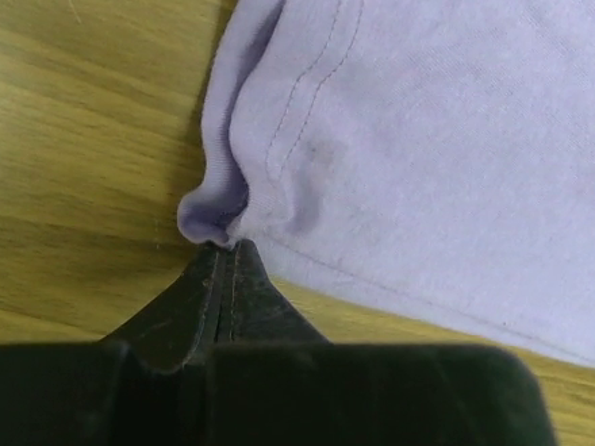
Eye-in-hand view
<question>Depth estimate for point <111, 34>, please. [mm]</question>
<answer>117 millimeters.</answer>
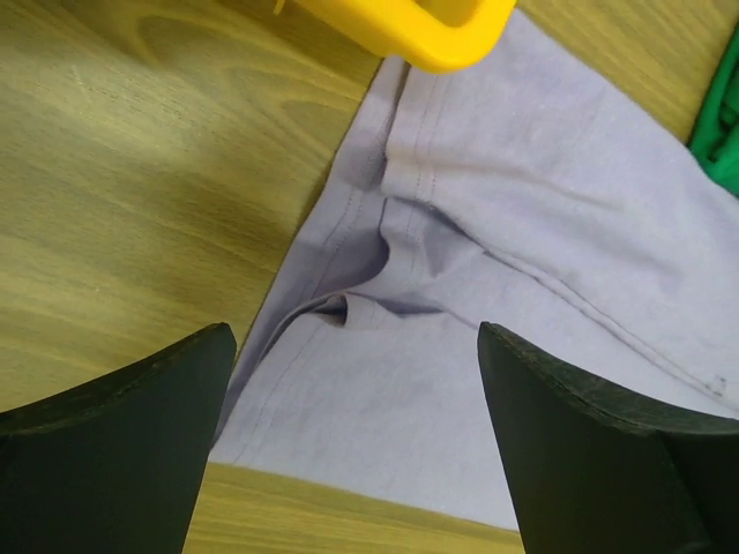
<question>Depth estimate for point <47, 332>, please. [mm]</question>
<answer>173 millimeters.</answer>
